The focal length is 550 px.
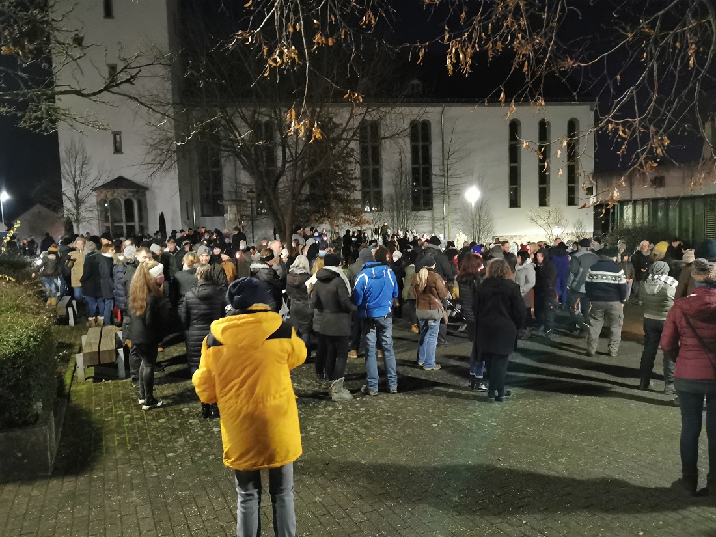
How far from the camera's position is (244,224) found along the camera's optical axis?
3538cm

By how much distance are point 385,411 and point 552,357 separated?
13.2 feet

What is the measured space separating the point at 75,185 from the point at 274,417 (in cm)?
3501

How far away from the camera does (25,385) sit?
5367mm

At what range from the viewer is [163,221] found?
3306 cm

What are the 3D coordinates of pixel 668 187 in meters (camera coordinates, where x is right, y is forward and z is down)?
(15.93, 28.27, -4.15)

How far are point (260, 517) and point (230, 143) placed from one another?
23.6m

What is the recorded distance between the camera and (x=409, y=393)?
7.62 m

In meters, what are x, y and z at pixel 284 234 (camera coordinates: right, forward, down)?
(-3.57, 26.58, -1.67)

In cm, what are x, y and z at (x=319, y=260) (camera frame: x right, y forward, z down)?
(-65, 928, -14)

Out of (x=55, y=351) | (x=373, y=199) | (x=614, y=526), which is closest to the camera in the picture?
(x=614, y=526)

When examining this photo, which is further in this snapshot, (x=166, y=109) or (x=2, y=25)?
(x=166, y=109)

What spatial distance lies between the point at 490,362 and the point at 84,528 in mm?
5168

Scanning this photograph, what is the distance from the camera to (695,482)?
15.2 feet

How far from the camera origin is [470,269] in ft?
31.4

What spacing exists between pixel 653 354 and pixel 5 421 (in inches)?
300

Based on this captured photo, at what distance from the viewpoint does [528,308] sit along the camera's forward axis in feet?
37.2

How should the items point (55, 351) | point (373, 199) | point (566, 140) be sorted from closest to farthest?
point (566, 140) < point (55, 351) < point (373, 199)

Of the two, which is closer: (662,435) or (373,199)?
(662,435)

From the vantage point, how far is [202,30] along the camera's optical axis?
23156 mm

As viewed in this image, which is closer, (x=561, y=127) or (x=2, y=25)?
(x=2, y=25)

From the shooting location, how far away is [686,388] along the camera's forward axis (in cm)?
473

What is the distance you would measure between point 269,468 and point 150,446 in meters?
2.92
